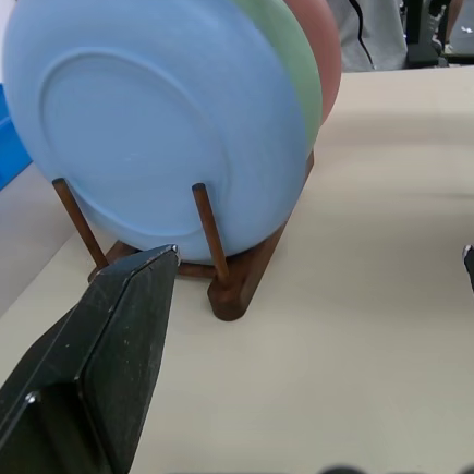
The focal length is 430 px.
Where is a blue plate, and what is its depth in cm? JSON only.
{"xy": [146, 90], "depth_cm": 21.3}
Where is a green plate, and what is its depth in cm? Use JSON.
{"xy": [295, 48], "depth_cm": 26.4}
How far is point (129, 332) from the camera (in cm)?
7.2
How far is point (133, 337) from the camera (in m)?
0.074
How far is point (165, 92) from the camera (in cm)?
21.0
